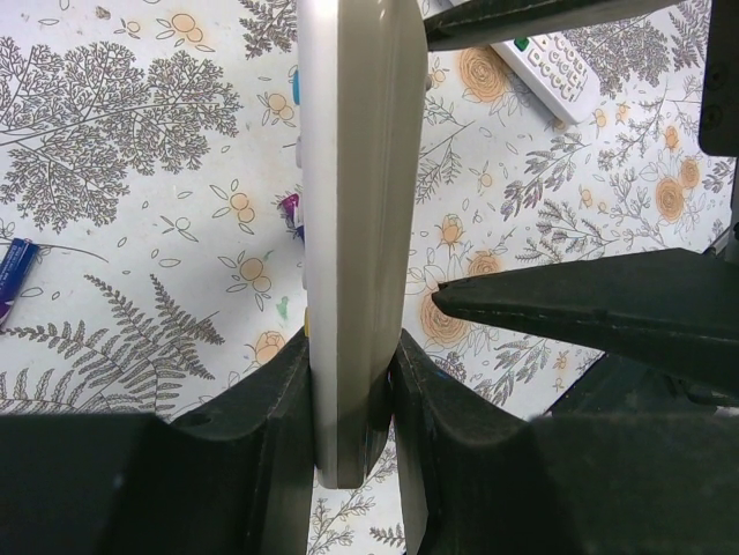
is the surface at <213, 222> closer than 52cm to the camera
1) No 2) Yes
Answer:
2
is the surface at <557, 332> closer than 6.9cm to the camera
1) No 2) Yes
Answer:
1
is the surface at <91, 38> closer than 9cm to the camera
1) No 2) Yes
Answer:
1
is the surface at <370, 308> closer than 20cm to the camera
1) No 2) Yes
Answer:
2
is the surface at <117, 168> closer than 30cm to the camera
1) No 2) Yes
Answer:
2
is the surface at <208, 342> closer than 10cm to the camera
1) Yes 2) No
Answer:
2
